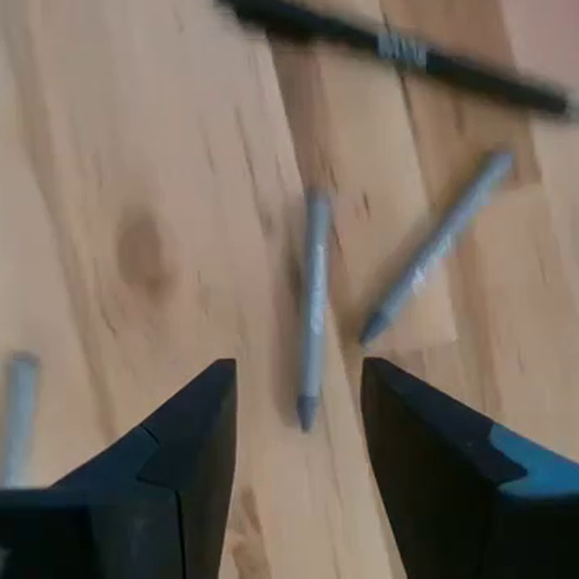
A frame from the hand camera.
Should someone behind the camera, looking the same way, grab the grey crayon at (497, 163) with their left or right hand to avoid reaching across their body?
Right
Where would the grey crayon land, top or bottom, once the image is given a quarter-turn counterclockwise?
Top
